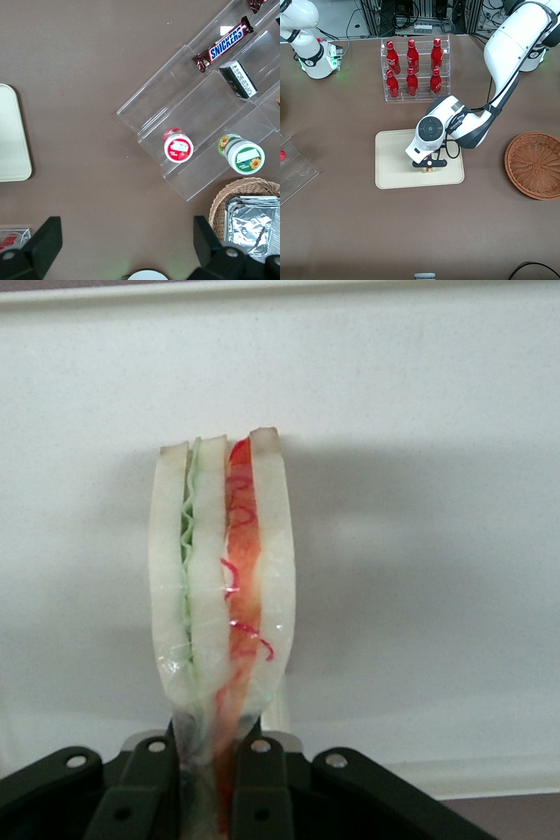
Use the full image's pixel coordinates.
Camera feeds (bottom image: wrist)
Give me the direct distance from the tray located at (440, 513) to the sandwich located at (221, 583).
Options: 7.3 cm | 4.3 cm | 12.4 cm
12.4 cm

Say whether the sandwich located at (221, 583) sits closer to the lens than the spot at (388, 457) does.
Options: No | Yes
Yes

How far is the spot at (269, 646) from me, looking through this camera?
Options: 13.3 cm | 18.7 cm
13.3 cm

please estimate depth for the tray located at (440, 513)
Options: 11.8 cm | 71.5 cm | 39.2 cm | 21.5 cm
21.5 cm

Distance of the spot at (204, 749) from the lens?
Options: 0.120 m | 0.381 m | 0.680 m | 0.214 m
0.120 m

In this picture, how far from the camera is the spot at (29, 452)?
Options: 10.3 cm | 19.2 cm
19.2 cm

